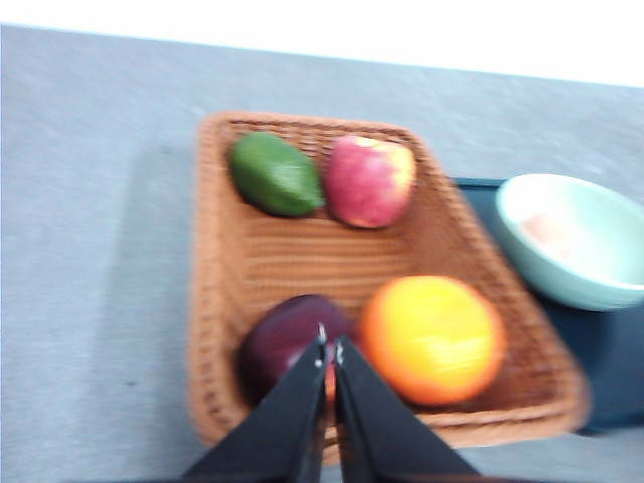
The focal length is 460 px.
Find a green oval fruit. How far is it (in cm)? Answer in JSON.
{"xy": [277, 176], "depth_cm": 35.0}
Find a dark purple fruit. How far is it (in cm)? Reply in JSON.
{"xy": [287, 337], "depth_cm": 22.4}
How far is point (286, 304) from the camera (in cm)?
24.3
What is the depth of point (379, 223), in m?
0.365
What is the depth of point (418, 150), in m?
0.406
